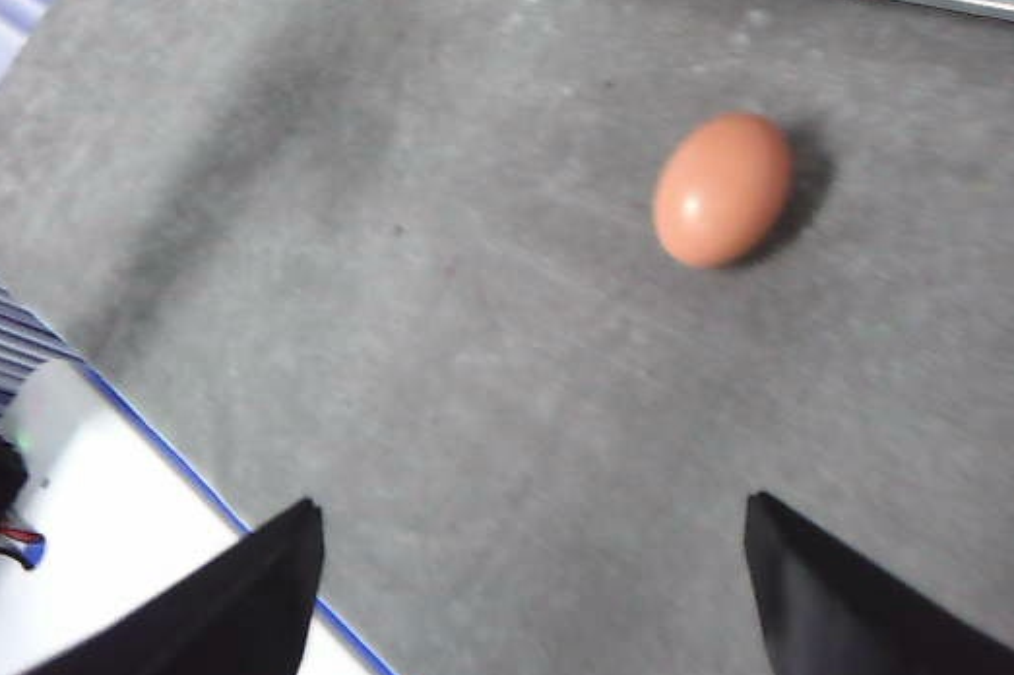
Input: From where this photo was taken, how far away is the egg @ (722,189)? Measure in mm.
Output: 302mm
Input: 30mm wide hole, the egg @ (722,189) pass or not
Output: no
